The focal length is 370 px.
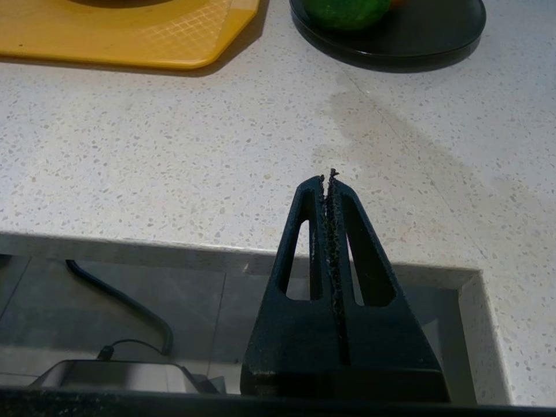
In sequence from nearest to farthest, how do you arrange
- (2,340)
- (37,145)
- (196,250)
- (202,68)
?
(196,250), (37,145), (202,68), (2,340)

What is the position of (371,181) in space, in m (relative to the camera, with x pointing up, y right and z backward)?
(0.020, 0.071, -0.277)

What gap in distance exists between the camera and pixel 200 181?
0.274 m

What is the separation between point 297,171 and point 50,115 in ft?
0.682

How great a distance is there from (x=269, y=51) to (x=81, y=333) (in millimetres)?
989

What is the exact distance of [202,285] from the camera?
1.117 metres

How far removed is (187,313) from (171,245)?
881 mm

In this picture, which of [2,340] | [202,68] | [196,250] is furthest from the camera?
[2,340]

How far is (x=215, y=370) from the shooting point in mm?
973

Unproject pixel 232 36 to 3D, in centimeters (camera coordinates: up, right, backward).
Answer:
(15.7, -4.1, -34.0)

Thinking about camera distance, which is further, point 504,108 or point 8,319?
point 8,319

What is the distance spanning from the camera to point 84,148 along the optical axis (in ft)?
0.951

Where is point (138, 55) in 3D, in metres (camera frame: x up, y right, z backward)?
(0.141, -0.128, -0.349)

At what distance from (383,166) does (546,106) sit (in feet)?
0.577

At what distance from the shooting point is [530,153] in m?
0.296

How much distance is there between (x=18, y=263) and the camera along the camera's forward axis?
46.44 inches

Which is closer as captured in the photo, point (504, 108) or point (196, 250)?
point (196, 250)

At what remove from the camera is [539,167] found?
0.289 m

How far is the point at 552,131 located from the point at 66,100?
1.357ft

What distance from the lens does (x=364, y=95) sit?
12.89 inches

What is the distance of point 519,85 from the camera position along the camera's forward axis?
341mm

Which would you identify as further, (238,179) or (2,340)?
(2,340)

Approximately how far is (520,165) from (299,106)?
184mm
